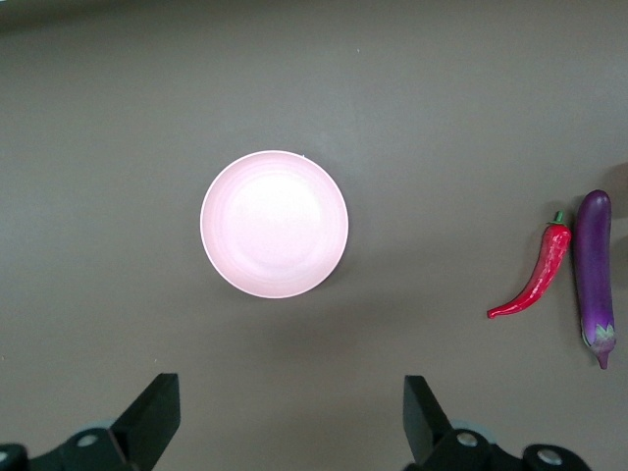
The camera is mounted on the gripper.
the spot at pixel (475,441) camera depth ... 4 in
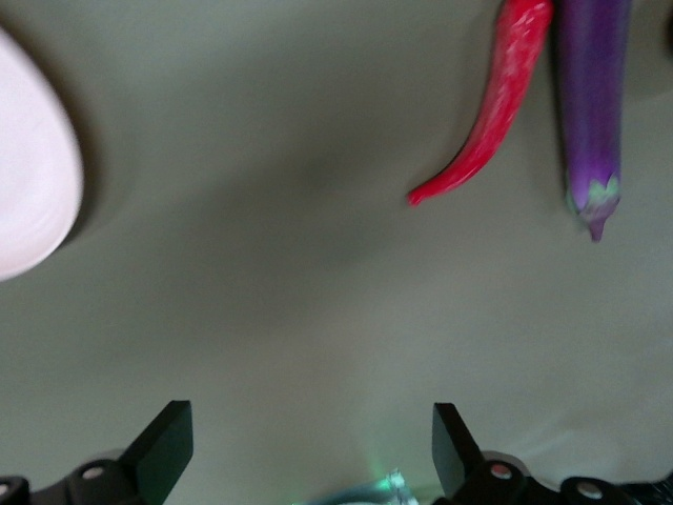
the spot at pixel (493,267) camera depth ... 15 in
